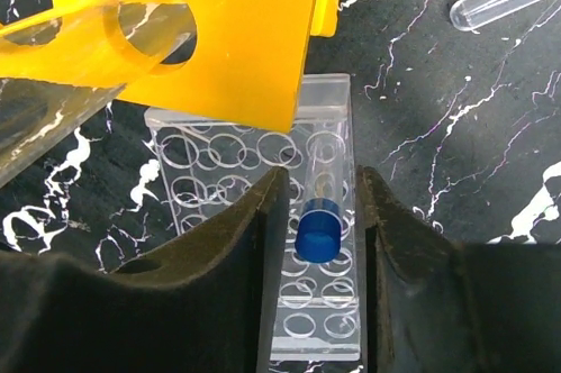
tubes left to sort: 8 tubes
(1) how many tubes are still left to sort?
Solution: there are 8 tubes left to sort.
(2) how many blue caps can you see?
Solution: just one
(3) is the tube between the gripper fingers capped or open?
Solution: it's capped
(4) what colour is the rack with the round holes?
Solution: the rack is clear, see-through plastic.
